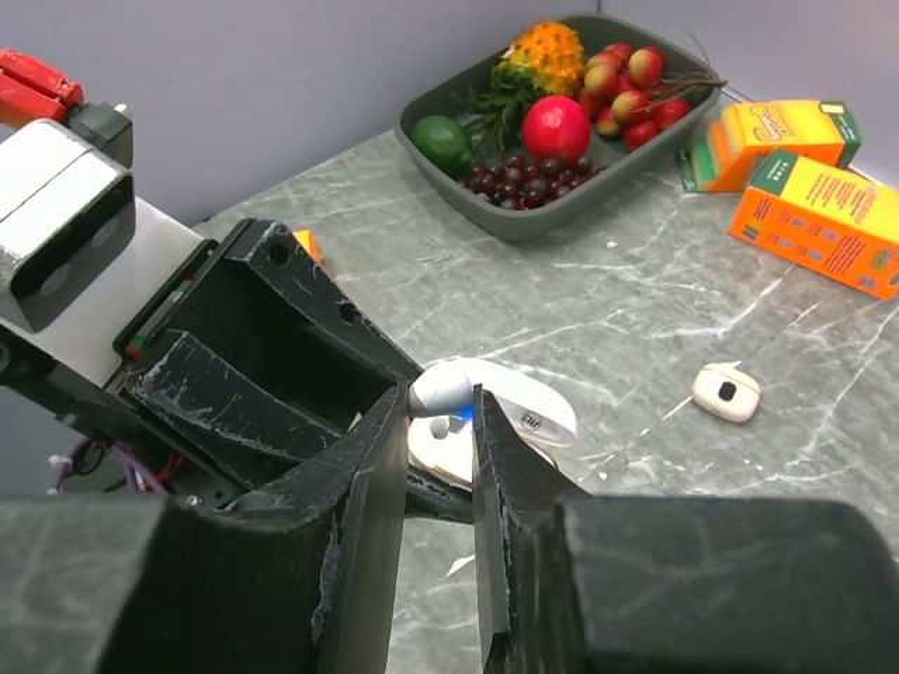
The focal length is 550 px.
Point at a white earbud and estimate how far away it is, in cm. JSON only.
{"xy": [451, 389], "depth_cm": 14.3}
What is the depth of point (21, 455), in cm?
53.1
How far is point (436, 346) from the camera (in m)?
0.55
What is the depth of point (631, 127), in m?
0.65
